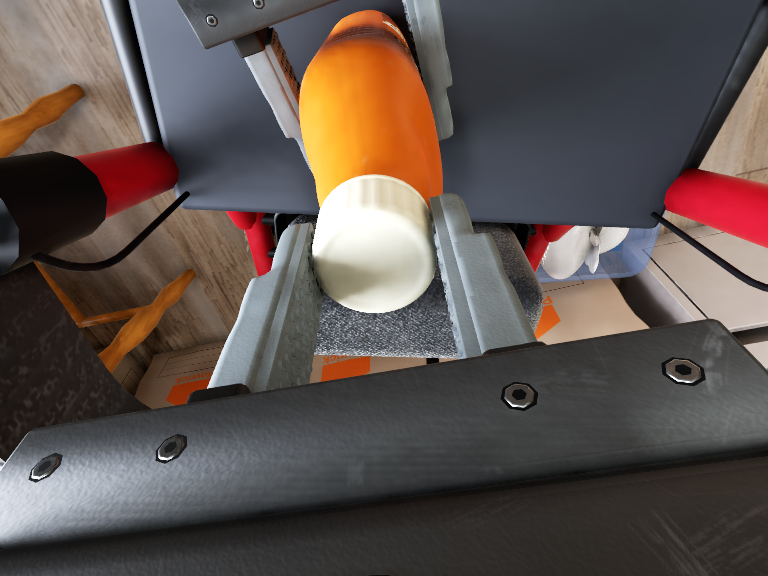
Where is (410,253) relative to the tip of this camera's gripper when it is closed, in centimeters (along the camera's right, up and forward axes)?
(1.1, -0.8, -2.0)

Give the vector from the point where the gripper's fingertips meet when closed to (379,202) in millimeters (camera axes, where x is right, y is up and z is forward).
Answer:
(2, 6, -26)

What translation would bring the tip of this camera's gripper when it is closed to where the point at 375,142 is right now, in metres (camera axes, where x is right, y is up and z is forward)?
(0.000, 0.034, 0.005)

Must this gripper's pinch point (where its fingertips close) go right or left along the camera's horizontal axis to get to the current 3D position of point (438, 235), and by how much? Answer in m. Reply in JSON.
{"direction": "right", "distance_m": 0.018}

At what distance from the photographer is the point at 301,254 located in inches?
5.16

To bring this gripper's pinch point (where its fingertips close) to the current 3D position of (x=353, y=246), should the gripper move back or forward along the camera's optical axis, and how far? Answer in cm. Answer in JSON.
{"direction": "back", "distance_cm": 2.2}

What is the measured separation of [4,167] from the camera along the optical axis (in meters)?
0.209

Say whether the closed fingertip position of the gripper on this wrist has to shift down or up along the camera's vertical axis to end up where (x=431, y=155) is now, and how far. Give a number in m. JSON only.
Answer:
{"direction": "up", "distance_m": 0.039}

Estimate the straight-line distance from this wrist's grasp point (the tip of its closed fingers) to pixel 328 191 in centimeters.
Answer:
2.5

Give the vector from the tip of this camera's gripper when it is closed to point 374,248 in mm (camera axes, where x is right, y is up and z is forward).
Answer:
(0, -7, -21)

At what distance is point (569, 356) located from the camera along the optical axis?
0.205 feet

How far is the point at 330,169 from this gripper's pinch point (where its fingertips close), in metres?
0.031

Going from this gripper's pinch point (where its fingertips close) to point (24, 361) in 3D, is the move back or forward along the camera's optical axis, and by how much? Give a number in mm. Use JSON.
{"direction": "forward", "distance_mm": 74}

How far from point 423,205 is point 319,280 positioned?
0.136 ft

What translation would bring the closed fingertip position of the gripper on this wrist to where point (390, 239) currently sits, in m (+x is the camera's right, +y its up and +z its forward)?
(0.005, -0.004, -0.023)

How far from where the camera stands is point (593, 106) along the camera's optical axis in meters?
0.350

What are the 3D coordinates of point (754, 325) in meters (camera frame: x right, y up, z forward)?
(0.665, -0.067, 0.791)

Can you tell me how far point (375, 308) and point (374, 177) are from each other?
4.2cm

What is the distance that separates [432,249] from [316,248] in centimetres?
3.4

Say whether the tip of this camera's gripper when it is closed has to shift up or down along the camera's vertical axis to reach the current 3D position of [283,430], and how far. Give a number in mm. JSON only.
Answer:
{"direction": "down", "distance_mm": 39}
